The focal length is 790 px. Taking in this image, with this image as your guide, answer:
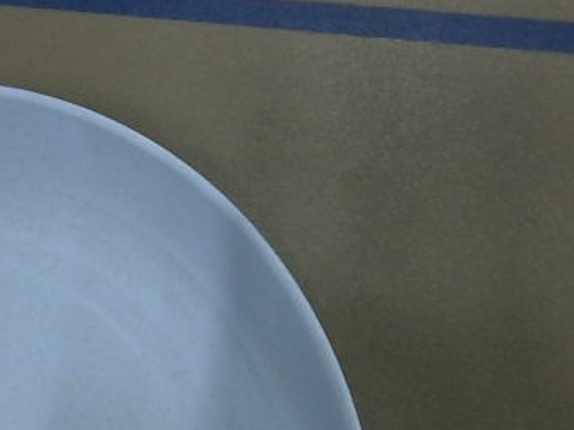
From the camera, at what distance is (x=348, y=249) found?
0.687ft

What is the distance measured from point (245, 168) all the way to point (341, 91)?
0.035 metres

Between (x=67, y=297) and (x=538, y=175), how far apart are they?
0.128 metres

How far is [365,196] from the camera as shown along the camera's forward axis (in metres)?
0.214

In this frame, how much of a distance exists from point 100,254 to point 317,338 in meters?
0.062

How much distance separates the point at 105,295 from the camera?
7.84 inches

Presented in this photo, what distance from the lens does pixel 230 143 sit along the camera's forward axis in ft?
0.724

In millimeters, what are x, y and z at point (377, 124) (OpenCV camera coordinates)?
(25, -25, 221)

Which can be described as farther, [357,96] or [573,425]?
[357,96]

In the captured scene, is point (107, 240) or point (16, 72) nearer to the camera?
point (107, 240)

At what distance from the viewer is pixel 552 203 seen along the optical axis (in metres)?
0.212

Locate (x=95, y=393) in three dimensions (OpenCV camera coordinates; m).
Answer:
(-0.048, 0.044, 0.193)

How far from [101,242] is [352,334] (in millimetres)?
68

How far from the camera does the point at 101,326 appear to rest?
0.649 feet

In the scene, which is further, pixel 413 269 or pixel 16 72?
pixel 16 72

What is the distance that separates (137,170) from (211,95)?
0.140 ft

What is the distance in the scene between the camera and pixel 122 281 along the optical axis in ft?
0.650

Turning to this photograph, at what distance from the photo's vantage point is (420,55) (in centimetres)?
22.8

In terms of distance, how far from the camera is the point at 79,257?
0.201m

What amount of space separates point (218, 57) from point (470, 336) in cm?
10.4

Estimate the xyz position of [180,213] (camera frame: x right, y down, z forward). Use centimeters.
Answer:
(-2.6, 0.0, 19.1)
